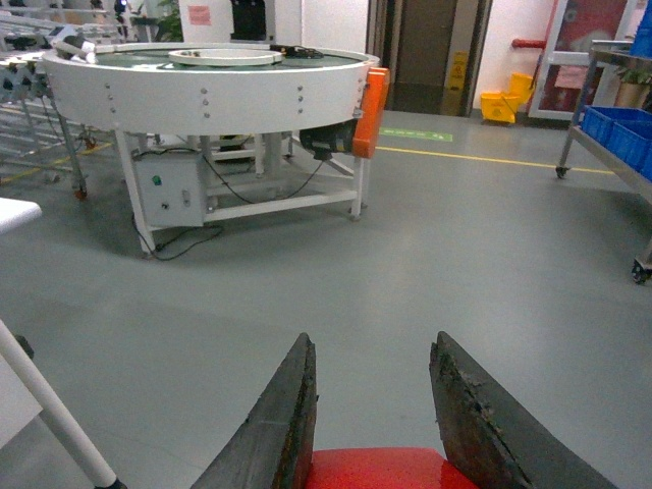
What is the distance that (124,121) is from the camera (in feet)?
5.310

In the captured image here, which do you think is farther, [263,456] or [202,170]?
[202,170]

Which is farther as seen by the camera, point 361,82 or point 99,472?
point 361,82

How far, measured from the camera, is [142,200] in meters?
1.815

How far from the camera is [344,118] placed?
1927 mm

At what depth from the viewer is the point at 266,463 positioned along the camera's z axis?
0.062 meters

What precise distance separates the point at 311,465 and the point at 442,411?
0.098 ft

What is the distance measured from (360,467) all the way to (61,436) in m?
1.059

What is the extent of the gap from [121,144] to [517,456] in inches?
75.72

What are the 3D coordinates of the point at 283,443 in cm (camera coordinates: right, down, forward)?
(-0.8, 3.0, 6.5)

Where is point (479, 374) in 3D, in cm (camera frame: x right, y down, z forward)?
(2.9, 2.3, 8.0)

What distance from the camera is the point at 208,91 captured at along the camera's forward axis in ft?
5.107

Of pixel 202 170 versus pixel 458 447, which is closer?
pixel 458 447

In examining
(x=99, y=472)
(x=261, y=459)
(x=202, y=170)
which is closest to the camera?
(x=261, y=459)

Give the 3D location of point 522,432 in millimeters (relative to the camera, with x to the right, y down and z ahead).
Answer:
(31, 29, 66)

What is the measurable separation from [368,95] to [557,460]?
2.087 meters

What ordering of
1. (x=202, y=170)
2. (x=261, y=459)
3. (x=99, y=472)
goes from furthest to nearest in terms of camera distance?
(x=202, y=170) > (x=99, y=472) > (x=261, y=459)

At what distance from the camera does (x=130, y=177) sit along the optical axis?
1.762 meters

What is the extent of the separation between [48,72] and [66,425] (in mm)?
1548

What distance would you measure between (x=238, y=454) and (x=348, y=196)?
2.280 m

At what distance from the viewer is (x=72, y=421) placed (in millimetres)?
892

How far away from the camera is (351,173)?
260.8cm

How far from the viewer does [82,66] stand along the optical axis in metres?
1.570
